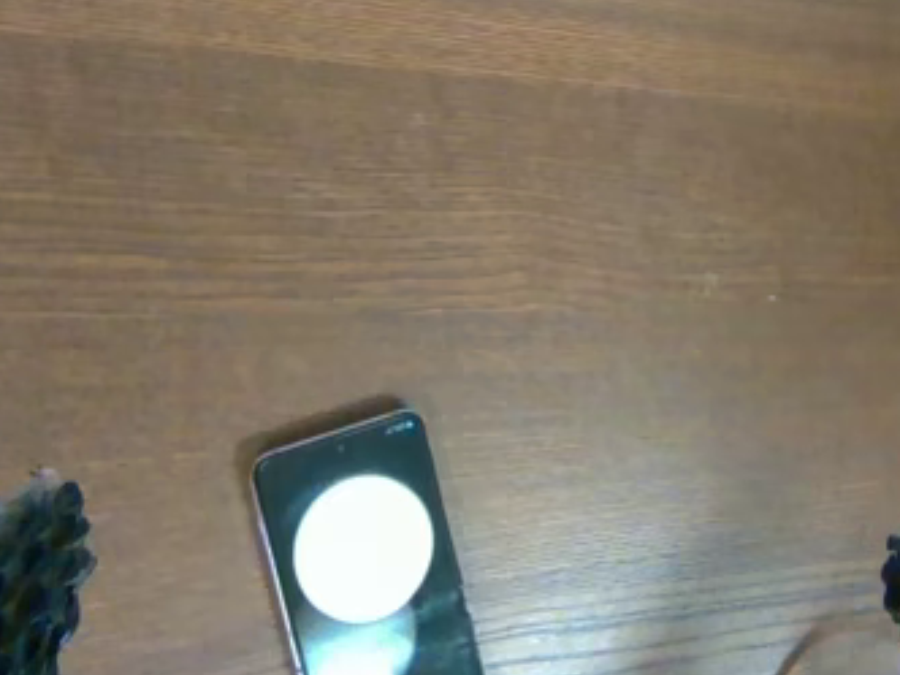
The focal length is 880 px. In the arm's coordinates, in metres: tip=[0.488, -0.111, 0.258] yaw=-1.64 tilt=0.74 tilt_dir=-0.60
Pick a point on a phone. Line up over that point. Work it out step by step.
Phone: at (348, 492)
Spot straight below the gripper: (212, 423)
Error right in the picture ≈ 0.053 m
Error up in the picture ≈ -0.027 m
Picture right, in the arm's axes = (cos(yaw), sin(yaw)) = (cos(-1.64), sin(-1.64)) = (-0.069, -0.998)
Picture up, in the arm's axes = (-sin(yaw), cos(yaw)) = (0.998, -0.069)
Move = error right × picture right + error up × picture up = 0.053 × (-0.069, -0.998) + (-0.027) × (0.998, -0.069) = (-0.031, -0.051) m
Target = tip + move = (0.488, -0.111) + (-0.031, -0.051) = (0.457, -0.162) m
Distance to move = √((-0.031)² + (-0.051)²) = 0.060 m
Lined up before the move (within 0.02 m)? 0.060 ≥ 0.02, so no
